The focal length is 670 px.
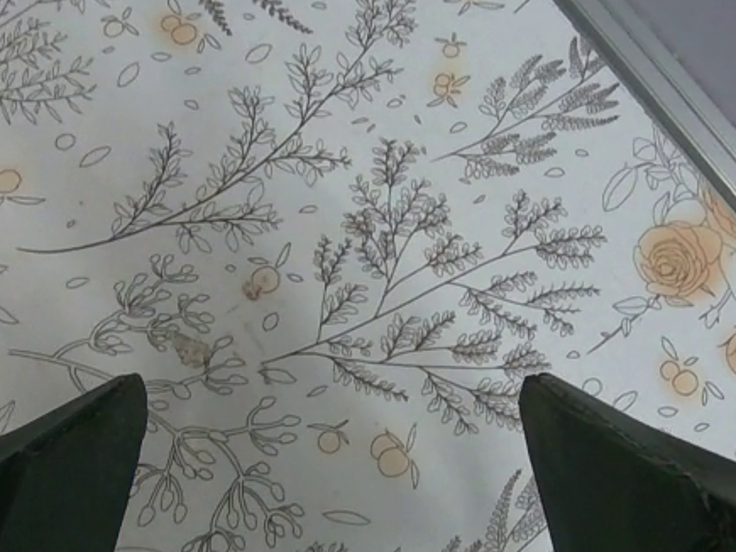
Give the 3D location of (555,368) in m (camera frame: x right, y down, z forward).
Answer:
(0.060, 0.030, 0.214)

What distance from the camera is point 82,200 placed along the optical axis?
210 millimetres

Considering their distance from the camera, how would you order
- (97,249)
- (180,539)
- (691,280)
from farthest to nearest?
(691,280) > (97,249) > (180,539)

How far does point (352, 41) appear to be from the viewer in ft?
0.783

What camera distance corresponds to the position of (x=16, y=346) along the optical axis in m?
0.195

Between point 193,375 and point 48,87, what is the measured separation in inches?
4.34

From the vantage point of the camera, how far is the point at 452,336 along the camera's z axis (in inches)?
8.37

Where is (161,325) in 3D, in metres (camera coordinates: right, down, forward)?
(-0.064, 0.015, 0.202)

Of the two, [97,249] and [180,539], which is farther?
[97,249]

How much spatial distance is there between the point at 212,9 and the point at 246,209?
0.251 ft

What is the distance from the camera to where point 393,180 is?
8.87 inches

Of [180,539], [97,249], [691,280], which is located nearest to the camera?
[180,539]

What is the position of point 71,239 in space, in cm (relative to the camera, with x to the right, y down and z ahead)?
(-9.4, -1.2, 20.6)

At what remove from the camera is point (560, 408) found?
128 millimetres

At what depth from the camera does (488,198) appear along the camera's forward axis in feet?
0.747

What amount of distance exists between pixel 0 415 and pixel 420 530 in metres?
0.129

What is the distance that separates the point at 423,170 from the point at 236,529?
5.11 inches

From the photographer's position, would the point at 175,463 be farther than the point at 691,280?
No

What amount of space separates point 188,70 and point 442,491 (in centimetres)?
16.2

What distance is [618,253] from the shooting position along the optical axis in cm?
22.8

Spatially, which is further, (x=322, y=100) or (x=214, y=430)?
(x=322, y=100)

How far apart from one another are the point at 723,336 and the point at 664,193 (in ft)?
0.172

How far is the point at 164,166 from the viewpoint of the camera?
0.711 feet
